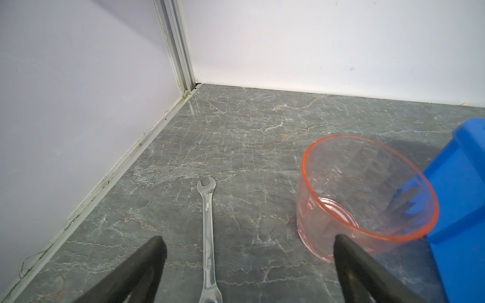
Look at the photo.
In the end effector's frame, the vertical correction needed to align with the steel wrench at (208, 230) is 7.2 cm down.
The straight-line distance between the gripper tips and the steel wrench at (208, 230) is 10.7 cm.
